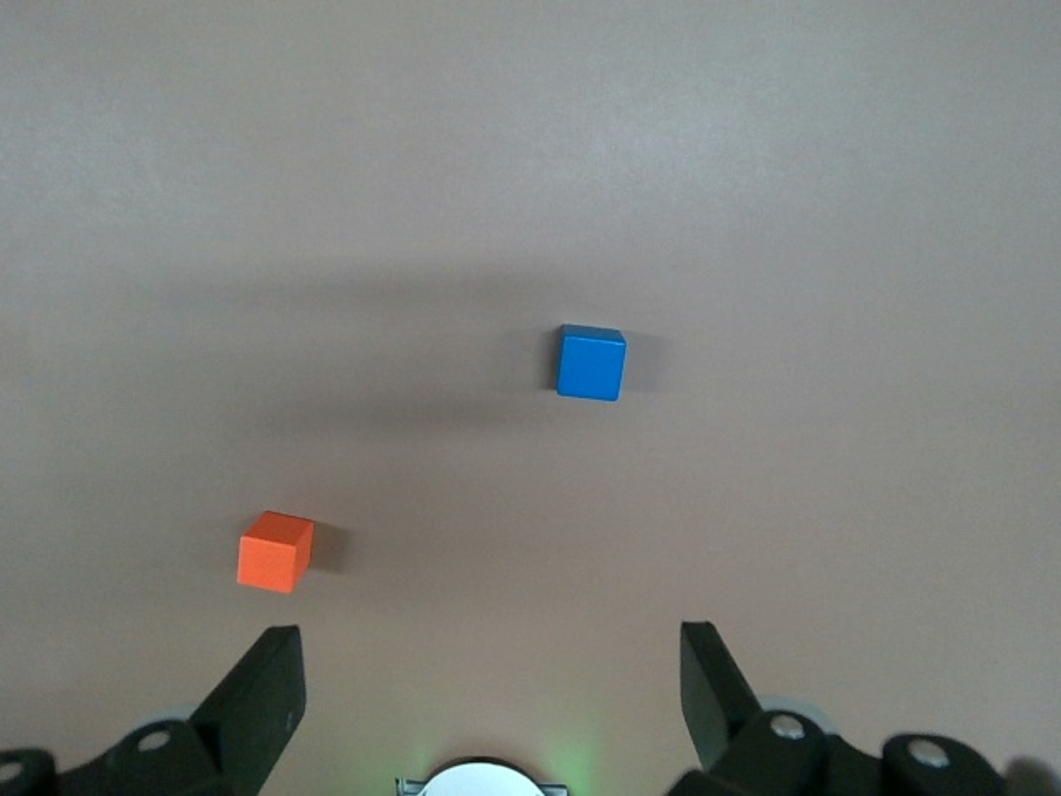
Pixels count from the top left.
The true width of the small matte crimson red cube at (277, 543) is 6.1 cm.
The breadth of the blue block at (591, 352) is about 4.9 cm.
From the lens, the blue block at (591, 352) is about 50.8 cm away.
